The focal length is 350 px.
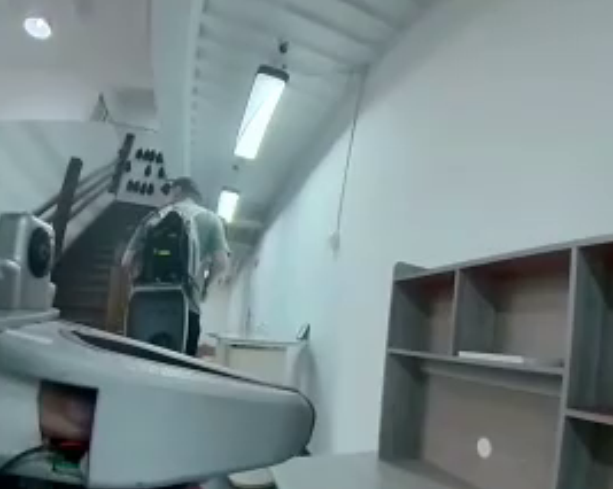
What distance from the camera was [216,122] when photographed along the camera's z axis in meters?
3.244

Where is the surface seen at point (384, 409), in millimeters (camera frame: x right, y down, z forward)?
(202, 475, 918)

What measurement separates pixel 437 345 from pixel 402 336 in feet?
0.354

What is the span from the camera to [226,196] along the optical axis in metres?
4.003

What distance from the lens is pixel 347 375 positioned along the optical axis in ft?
4.976

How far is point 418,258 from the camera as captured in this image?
1.137 metres

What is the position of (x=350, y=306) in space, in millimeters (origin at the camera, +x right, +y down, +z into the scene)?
(194, 286, 1633)

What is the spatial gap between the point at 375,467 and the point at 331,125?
2404mm

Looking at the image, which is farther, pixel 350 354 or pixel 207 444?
pixel 350 354

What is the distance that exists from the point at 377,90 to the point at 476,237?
4.492 feet

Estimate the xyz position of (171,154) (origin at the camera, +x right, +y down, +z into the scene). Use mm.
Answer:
(-1282, -849, 3531)

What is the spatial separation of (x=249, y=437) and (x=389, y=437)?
3.186 ft

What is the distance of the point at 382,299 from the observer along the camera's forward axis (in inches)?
52.67

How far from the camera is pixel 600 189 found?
1.752 feet

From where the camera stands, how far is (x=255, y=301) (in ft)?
13.619

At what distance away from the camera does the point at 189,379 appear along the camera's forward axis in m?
0.098

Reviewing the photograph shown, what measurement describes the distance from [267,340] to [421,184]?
3.288ft

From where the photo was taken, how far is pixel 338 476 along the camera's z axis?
2.496 ft

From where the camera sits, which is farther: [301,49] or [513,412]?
[301,49]

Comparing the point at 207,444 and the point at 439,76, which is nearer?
the point at 207,444

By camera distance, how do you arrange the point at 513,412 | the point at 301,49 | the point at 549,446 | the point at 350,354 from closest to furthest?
the point at 549,446, the point at 513,412, the point at 350,354, the point at 301,49

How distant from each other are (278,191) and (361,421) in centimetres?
318.1

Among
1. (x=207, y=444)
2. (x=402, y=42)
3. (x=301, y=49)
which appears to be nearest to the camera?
(x=207, y=444)
